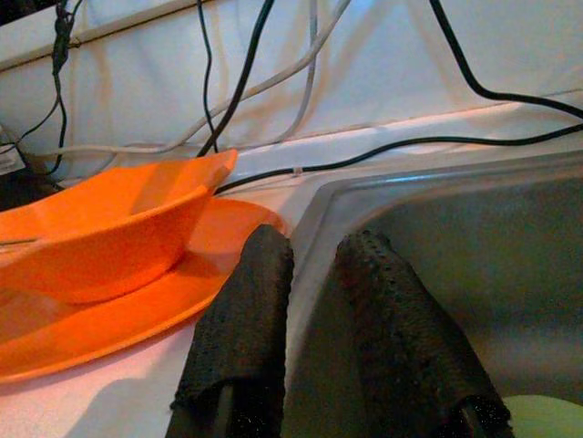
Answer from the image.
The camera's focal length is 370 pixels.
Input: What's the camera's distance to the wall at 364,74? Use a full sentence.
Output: The wall at 364,74 is at a depth of 37.4 centimetres.
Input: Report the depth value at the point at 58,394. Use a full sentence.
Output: In camera coordinates, the point at 58,394 has a depth of 16.6 centimetres.
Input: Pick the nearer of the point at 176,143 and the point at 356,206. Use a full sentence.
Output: Of the point at 176,143 and the point at 356,206, nearest the camera position is the point at 356,206.
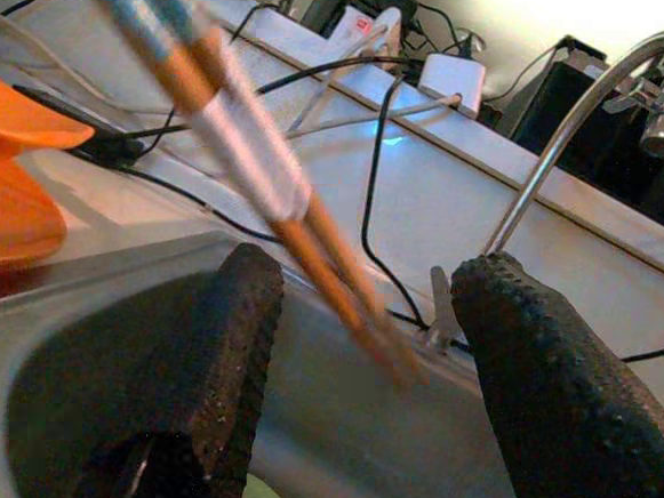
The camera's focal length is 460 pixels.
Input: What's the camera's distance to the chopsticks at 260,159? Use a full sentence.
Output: The chopsticks at 260,159 is at a depth of 9.1 centimetres.
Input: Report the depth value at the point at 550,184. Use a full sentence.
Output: In camera coordinates, the point at 550,184 has a depth of 49.2 centimetres.
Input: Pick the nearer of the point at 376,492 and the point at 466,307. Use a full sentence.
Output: Of the point at 376,492 and the point at 466,307, nearest the camera position is the point at 466,307.
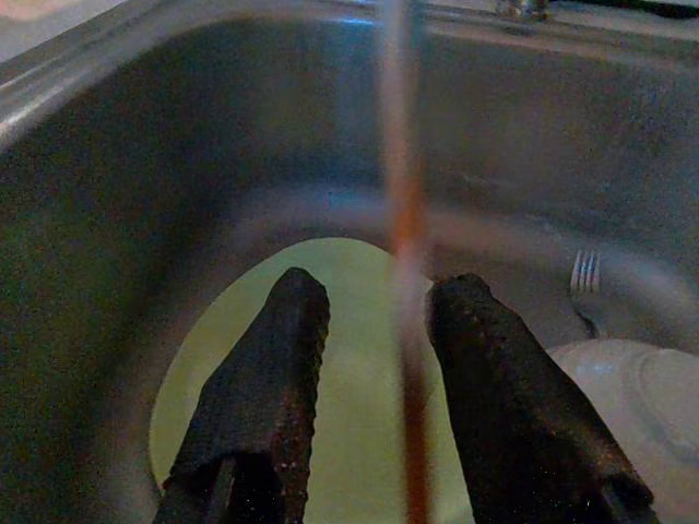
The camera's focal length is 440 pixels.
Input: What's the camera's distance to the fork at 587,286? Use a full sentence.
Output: The fork at 587,286 is at a depth of 38.7 centimetres.
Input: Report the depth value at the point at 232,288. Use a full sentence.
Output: In camera coordinates, the point at 232,288 has a depth of 32.3 centimetres.
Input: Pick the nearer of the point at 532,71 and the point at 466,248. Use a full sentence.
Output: Of the point at 532,71 and the point at 466,248, nearest the camera position is the point at 532,71.
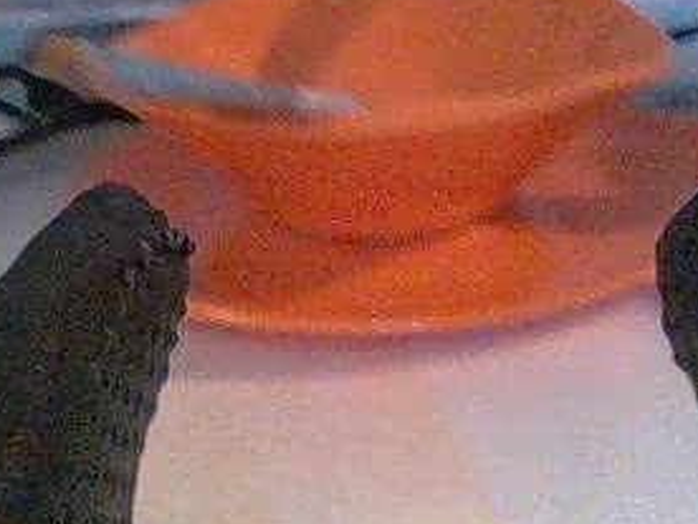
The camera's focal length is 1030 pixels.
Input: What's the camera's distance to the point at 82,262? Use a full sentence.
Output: The point at 82,262 is at a depth of 8.6 centimetres.
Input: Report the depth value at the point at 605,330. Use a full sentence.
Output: In camera coordinates, the point at 605,330 has a depth of 28.8 centimetres.
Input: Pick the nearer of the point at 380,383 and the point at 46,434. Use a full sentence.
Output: Of the point at 380,383 and the point at 46,434, nearest the camera position is the point at 46,434.
